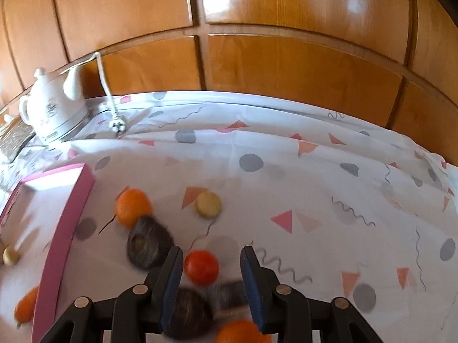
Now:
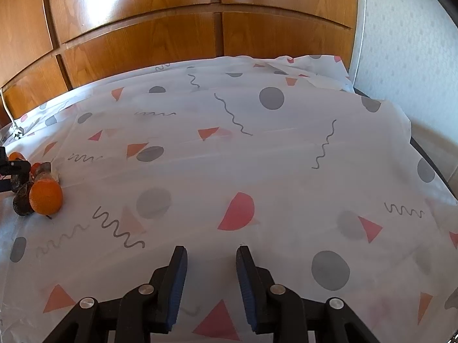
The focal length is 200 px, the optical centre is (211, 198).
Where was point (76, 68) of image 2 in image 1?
[220, 64]
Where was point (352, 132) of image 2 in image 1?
out of view
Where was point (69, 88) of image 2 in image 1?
[202, 85]
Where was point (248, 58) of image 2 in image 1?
[410, 140]
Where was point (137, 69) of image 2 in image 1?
[305, 104]
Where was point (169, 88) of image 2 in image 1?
[363, 172]
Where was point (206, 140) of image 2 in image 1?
[401, 289]
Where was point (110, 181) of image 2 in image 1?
hidden
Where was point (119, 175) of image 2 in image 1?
hidden
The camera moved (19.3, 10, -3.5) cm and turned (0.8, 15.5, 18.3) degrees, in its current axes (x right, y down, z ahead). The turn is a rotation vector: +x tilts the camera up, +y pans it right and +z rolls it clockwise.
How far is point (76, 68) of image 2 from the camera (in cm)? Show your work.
Same point in image 1: (220, 64)
Lens distortion: too large to triangulate
Depth ≈ 32.7 cm
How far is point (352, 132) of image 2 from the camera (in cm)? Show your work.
Same point in image 1: out of view, so can't triangulate
Depth ≈ 19.1 cm
